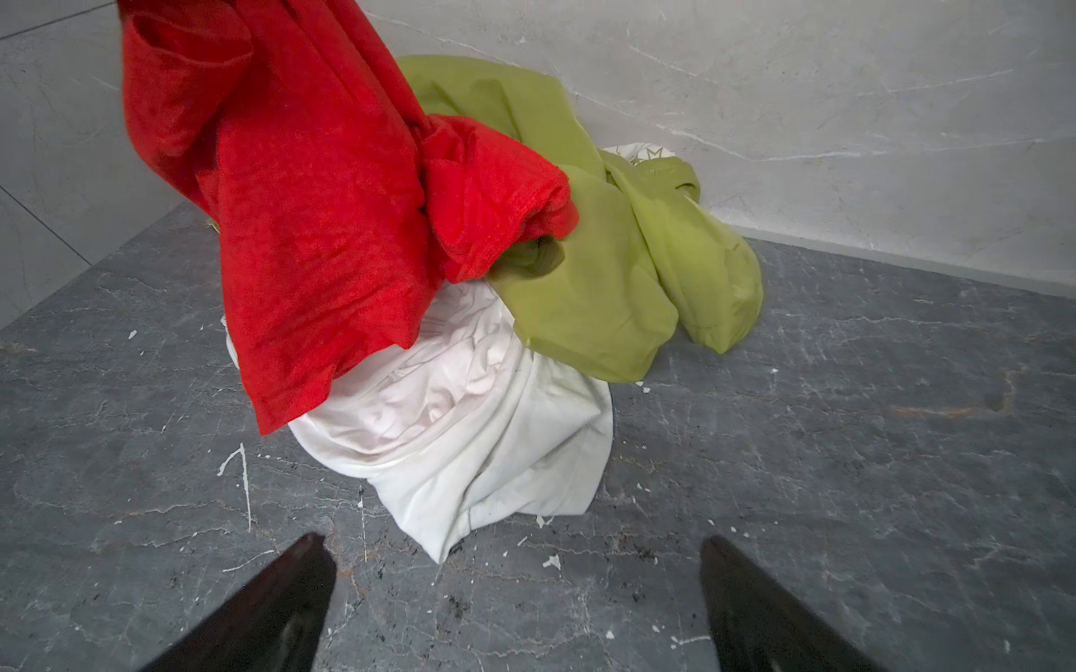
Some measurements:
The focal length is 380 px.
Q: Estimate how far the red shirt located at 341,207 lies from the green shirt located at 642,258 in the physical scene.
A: 214 millimeters
